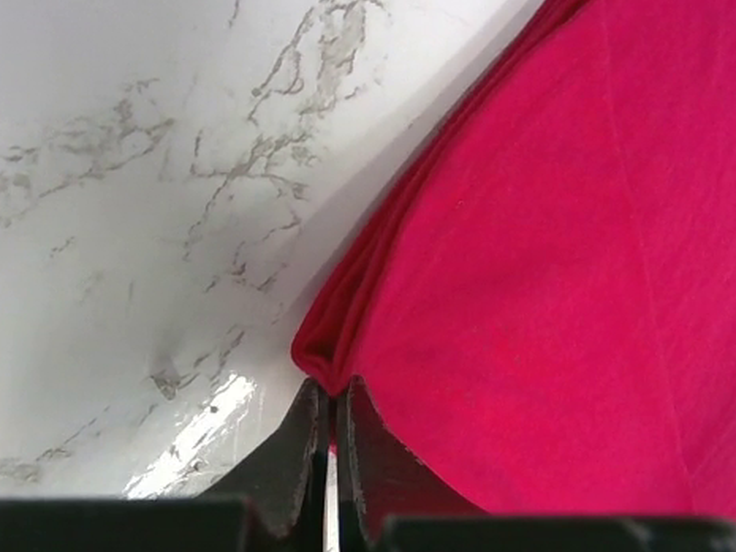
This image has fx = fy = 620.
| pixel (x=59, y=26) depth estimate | 0.107 meters |
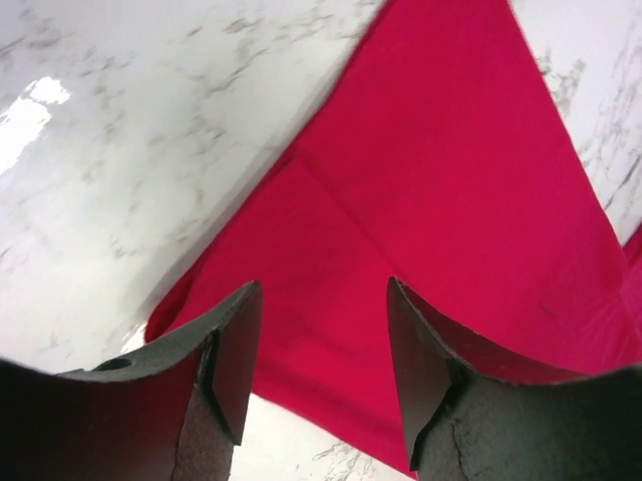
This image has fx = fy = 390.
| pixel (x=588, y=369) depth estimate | 0.472 meters |
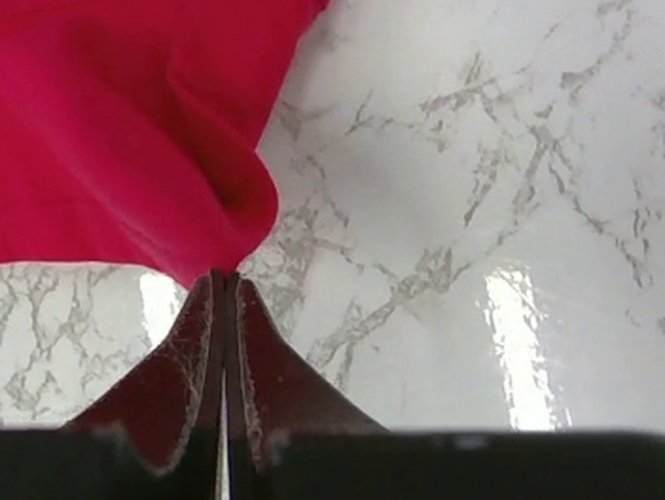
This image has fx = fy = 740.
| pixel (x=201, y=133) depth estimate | 0.222 meters |
